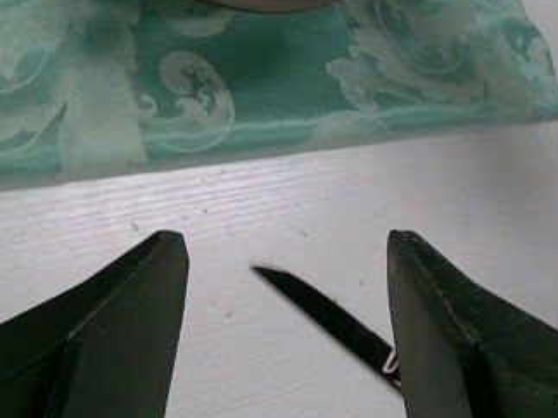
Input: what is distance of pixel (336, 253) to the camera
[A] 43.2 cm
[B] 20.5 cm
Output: [A]
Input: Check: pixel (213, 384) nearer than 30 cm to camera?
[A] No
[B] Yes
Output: [A]
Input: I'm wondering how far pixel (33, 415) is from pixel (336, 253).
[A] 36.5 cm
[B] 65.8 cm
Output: [A]
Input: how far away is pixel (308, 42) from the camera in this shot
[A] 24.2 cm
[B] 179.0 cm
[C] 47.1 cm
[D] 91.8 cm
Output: [C]
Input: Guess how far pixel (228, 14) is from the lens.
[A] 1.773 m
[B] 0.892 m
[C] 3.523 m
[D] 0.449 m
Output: [D]
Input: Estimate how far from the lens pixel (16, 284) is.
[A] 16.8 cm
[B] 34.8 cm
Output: [B]
